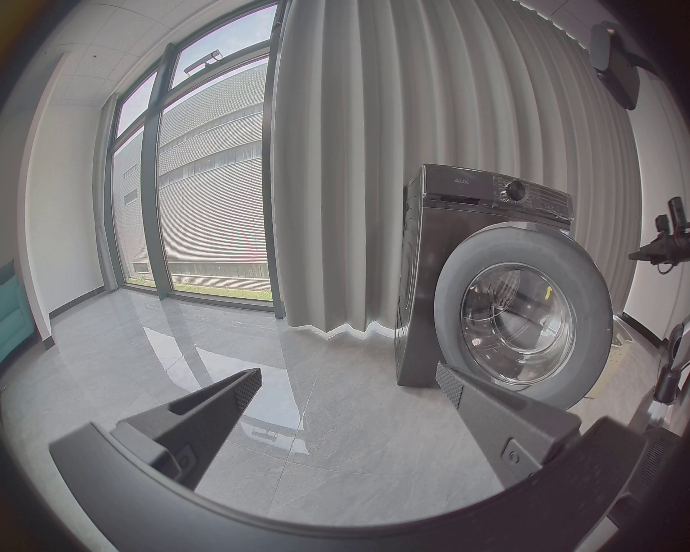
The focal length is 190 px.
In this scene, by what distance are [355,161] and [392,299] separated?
737mm

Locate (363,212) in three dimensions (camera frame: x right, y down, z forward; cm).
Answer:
(9.4, -30.4, 86.7)

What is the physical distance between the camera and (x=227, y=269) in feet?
4.624

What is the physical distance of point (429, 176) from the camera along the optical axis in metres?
0.450

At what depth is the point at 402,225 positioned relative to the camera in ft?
2.847

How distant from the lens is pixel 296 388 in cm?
71.3

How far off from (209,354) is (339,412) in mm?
775

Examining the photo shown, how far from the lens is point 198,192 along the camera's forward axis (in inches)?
47.00

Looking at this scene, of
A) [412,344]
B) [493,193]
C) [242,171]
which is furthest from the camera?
[242,171]

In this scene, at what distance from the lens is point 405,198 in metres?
0.823

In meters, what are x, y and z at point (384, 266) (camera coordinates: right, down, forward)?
(0.218, -0.050, 0.983)

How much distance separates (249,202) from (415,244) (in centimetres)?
114.2

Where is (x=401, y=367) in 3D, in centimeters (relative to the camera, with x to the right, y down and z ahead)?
(22.8, 35.7, 67.1)

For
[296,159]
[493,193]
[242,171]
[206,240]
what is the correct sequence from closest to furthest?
[493,193], [296,159], [242,171], [206,240]

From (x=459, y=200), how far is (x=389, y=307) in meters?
0.706

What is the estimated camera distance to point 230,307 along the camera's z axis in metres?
1.395

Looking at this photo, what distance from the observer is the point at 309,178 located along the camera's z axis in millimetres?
860

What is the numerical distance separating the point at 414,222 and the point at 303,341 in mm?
849

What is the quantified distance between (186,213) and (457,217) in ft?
6.183

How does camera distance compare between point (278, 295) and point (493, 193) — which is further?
point (278, 295)

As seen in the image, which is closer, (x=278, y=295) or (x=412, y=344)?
(x=412, y=344)

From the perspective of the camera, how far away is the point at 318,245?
3.085 feet
